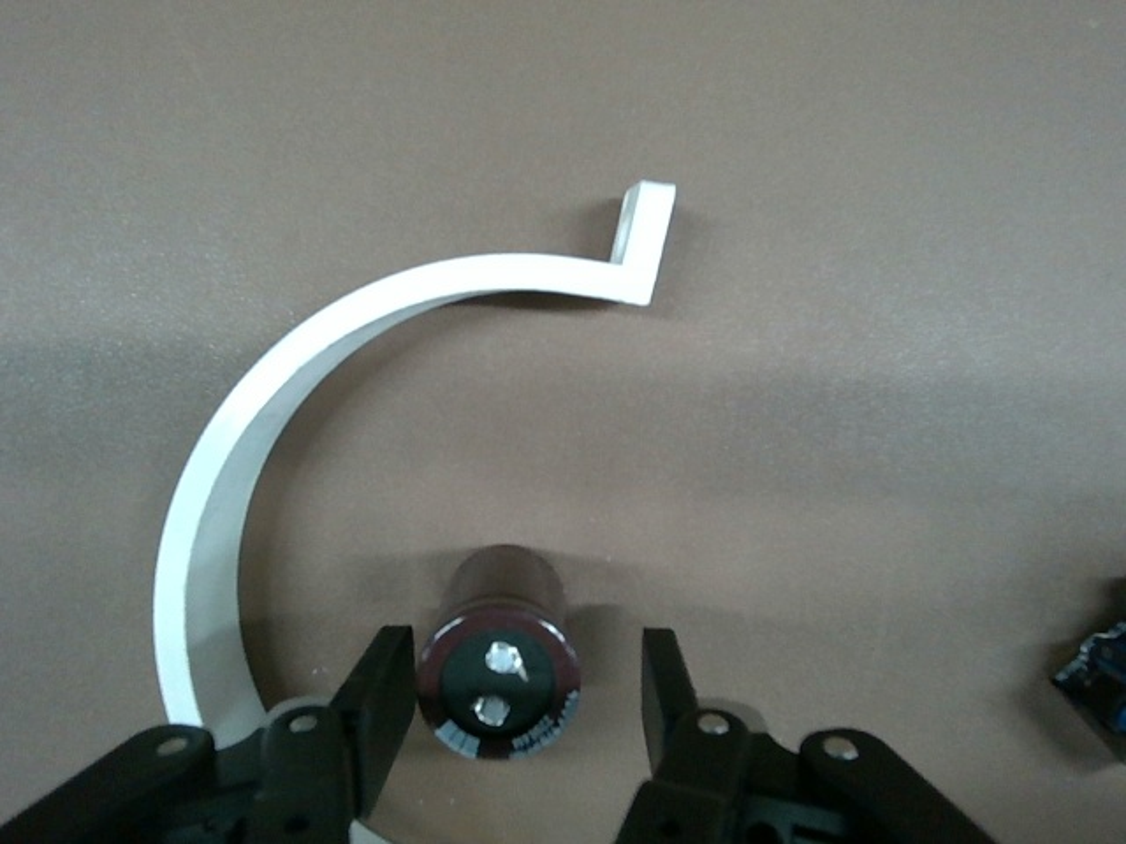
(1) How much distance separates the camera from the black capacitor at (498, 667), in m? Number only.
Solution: 0.118
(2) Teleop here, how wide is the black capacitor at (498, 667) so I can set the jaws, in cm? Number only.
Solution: 2.6
